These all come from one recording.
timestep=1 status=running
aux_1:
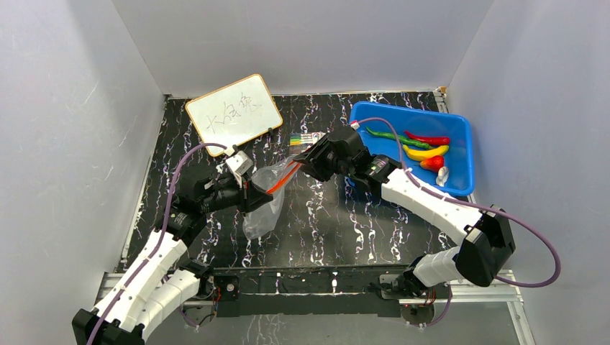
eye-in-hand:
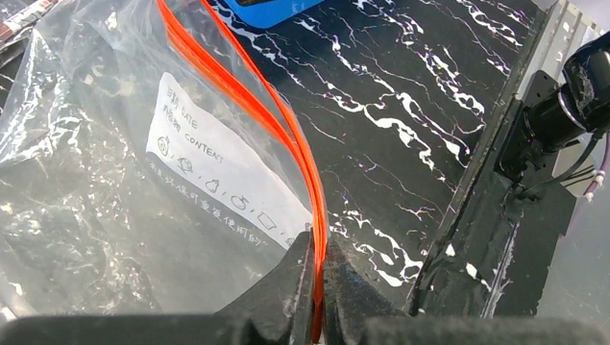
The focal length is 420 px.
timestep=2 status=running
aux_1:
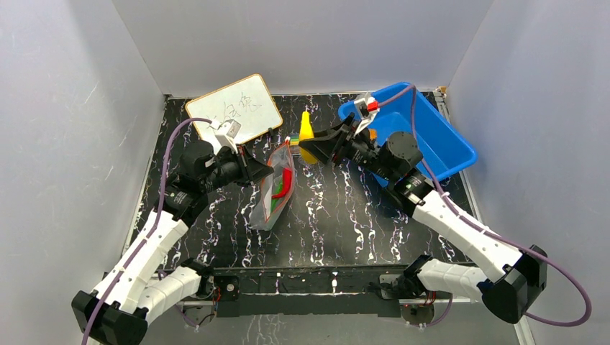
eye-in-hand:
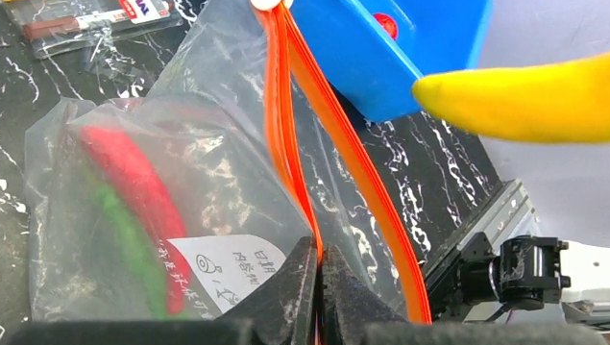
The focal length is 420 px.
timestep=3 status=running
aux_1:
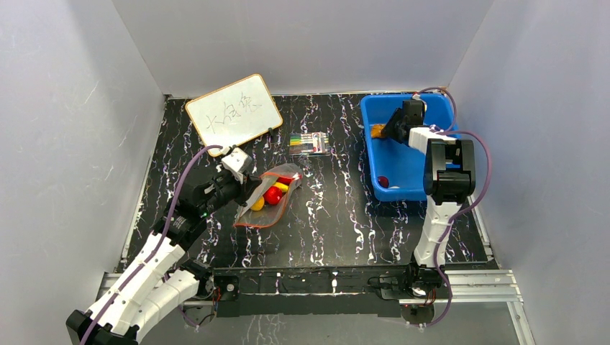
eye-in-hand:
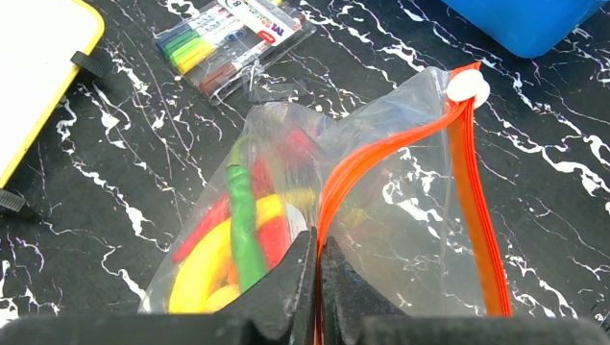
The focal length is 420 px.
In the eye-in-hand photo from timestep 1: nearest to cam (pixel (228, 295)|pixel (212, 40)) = pixel (228, 295)
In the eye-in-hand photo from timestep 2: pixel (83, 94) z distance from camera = 37 cm
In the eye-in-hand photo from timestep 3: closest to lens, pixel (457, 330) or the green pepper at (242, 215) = pixel (457, 330)
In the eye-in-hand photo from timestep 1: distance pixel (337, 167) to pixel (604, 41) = 30 cm
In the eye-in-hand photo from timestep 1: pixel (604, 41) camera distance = 40 cm
